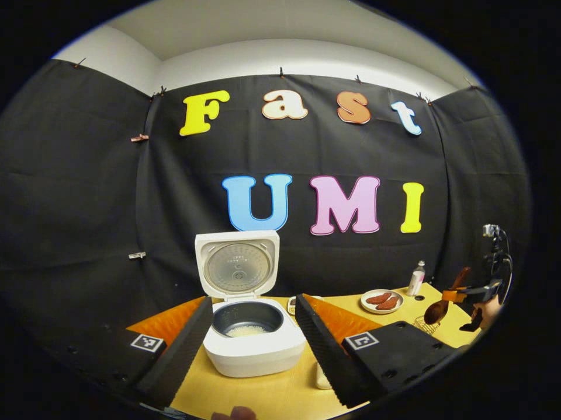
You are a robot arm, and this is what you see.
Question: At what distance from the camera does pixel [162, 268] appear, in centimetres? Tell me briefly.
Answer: The z-distance from the camera to pixel [162, 268] is 83.6 cm.

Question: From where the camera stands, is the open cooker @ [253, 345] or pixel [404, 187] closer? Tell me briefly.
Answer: Between the open cooker @ [253, 345] and pixel [404, 187], the lens is nearest to the open cooker @ [253, 345].

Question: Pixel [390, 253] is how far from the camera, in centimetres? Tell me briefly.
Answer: In this image, the depth of pixel [390, 253] is roughly 87.2 cm.

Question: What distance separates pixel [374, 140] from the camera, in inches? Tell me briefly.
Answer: The estimated depth of pixel [374, 140] from the camera is 33.7 in.

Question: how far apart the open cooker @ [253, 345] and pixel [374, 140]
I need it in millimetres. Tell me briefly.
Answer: distance from the open cooker @ [253, 345] to pixel [374, 140] is roughly 1082 mm

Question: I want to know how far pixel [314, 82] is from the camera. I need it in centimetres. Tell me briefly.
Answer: Pixel [314, 82] appears at a camera distance of 83.5 cm.

